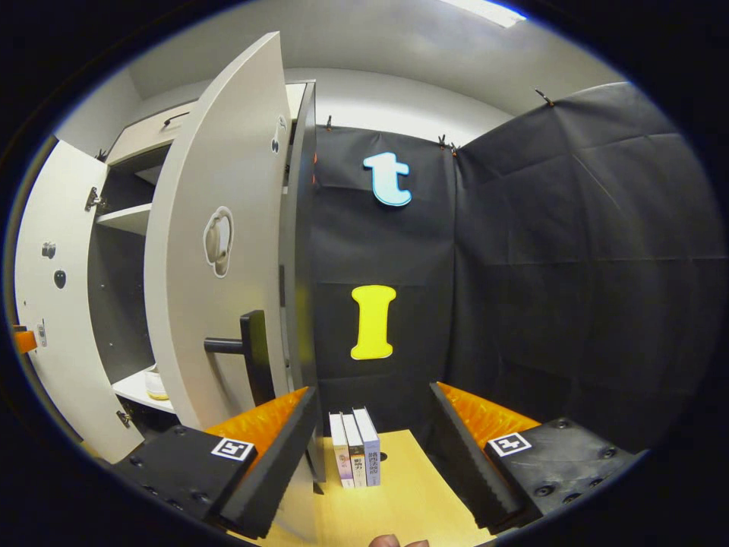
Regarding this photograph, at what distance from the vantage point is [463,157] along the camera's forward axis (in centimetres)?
98.9

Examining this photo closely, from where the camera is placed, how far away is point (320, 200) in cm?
88.1

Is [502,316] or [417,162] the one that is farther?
[417,162]

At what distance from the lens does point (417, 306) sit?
970 millimetres

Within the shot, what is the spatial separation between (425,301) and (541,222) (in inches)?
22.87

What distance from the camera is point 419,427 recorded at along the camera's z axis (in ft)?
3.139

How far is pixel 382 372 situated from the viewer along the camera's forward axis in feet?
3.031

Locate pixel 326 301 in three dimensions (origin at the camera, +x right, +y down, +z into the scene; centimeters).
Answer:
(-13.7, 11.8, 87.5)

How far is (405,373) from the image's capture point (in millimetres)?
950

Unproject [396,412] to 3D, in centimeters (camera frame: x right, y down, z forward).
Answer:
(14.2, 71.6, 93.2)

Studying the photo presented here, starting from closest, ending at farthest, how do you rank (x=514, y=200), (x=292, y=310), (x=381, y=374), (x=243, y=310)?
(x=243, y=310) → (x=292, y=310) → (x=514, y=200) → (x=381, y=374)

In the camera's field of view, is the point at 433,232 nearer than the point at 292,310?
No

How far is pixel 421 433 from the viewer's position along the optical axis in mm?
957

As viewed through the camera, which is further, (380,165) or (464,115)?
(464,115)

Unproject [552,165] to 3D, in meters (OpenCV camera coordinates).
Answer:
(0.594, -0.394, 0.527)

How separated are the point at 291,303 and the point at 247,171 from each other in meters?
0.209

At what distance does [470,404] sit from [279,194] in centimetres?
35.3

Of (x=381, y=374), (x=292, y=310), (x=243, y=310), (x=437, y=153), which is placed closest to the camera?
(x=243, y=310)

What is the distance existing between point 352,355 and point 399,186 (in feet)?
2.647

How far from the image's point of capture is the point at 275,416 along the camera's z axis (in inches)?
3.87

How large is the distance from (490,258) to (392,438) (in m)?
0.861

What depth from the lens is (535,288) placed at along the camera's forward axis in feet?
2.102

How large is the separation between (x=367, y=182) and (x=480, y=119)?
102.2 centimetres
